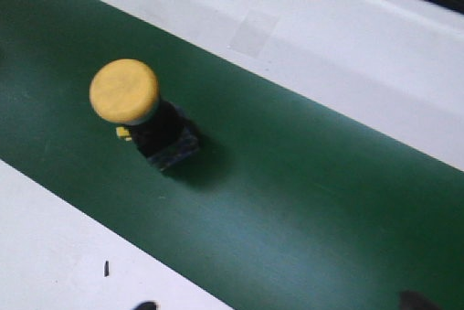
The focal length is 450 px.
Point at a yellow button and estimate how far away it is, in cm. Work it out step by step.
Position in the image: (124, 93)
Edges: (89, 91), (158, 91)
Span in pixels = 158 - 89 = 69 px
Actual span: about 3.6 cm
Depth = focal length * actual span / span in pixels = 450 * 3.6 / 69 = 23.5 cm
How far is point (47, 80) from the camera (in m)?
0.345
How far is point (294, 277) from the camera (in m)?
0.276
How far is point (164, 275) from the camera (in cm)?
36.1
